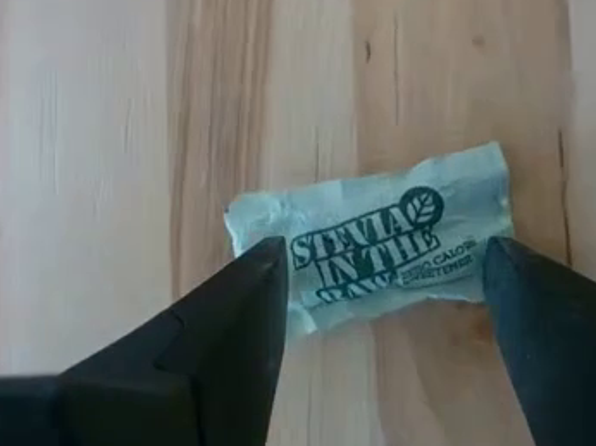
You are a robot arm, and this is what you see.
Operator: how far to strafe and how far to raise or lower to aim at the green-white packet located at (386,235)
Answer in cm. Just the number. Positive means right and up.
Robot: [-0.1, 0.6]
